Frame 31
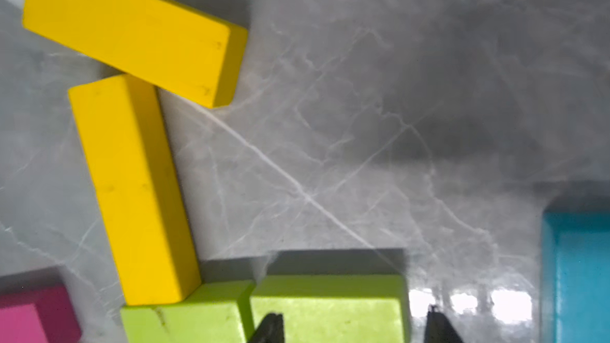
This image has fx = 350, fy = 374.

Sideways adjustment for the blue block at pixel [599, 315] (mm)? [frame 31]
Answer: 82 millimeters to the right.
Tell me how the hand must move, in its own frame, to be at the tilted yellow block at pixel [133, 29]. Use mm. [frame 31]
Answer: 81 millimeters to the left, 62 millimeters up, 74 millimeters forward.
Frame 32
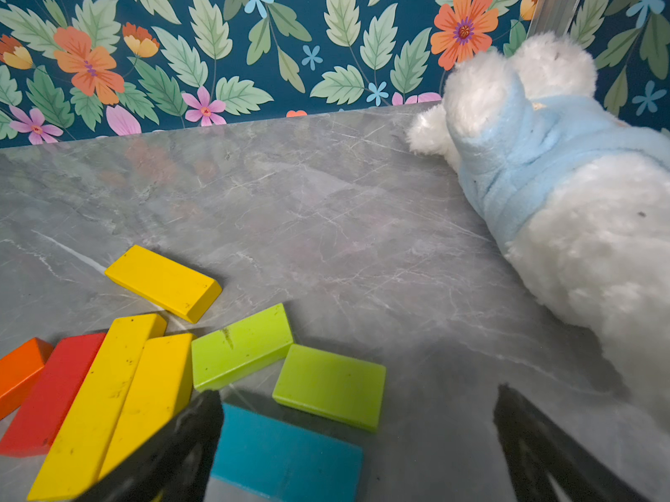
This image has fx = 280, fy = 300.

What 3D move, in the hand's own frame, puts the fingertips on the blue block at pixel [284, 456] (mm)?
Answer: 32 millimeters to the left, 64 millimeters down, 20 millimeters forward.
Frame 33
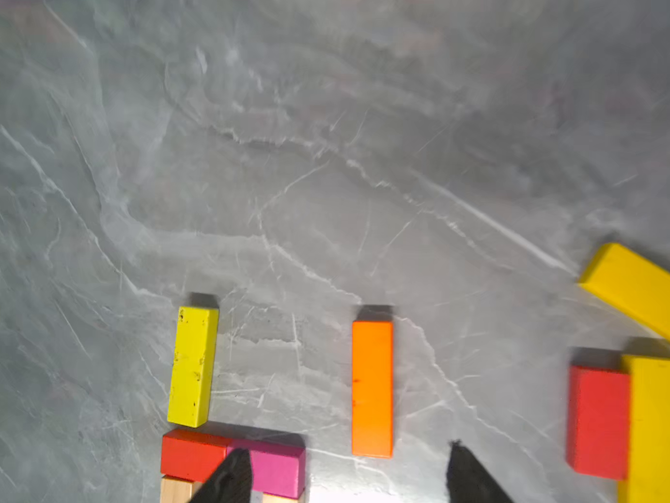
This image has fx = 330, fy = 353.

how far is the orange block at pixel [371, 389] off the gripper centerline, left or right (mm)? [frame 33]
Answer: 24 millimeters to the right.
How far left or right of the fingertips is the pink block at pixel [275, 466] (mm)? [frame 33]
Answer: 46 millimeters to the left.
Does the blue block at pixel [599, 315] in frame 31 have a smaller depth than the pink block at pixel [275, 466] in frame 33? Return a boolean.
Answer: True
